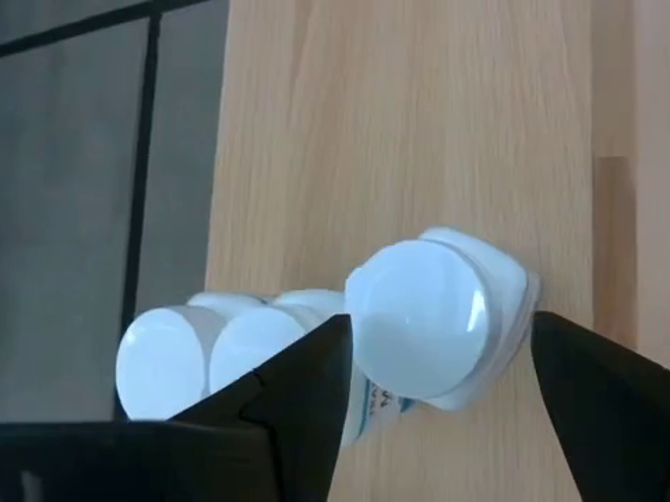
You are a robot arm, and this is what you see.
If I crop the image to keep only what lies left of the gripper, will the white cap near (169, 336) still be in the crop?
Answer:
yes
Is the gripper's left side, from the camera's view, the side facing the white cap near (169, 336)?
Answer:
yes
